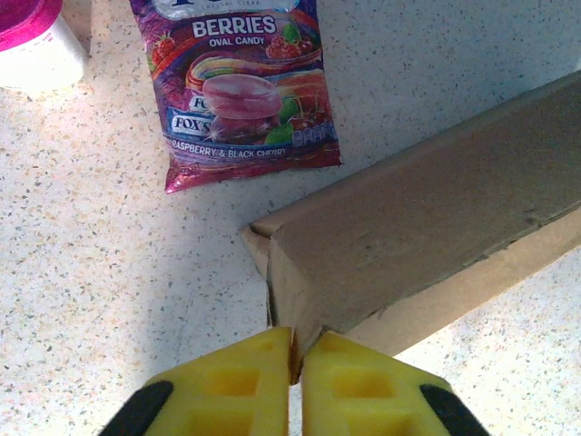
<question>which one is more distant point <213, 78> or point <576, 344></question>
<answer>point <576, 344></answer>
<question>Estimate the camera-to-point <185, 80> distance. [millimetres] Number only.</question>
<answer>223</answer>
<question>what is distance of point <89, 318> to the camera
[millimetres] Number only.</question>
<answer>249</answer>
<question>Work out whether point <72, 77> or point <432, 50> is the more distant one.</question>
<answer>point <432, 50></answer>
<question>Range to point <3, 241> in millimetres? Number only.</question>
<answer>238</answer>
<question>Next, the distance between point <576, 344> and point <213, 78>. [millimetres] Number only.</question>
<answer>390</answer>
